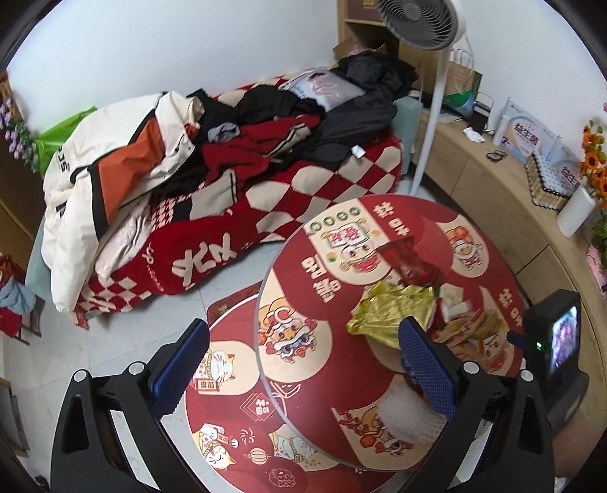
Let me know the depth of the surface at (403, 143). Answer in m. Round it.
The range from the camera to the surface at (403, 143) is 0.86 m.
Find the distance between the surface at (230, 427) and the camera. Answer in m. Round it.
Along the camera's viewing axis, the surface at (230, 427) is 0.34 m out.
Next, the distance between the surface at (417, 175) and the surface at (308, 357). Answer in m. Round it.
The distance separating the surface at (417, 175) and the surface at (308, 357) is roughly 0.92 m.
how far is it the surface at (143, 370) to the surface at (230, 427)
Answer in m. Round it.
The surface at (230, 427) lies at a distance from the surface at (143, 370) of about 0.41 m.
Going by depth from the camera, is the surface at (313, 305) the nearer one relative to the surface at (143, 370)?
no
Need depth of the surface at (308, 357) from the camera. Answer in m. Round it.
The z-distance from the camera to the surface at (308, 357) is 0.36 m.
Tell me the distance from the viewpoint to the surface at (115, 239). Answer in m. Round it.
The depth of the surface at (115, 239) is 0.59 m.
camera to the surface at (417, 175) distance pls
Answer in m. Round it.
Along the camera's viewing axis, the surface at (417, 175) is 0.92 m out.
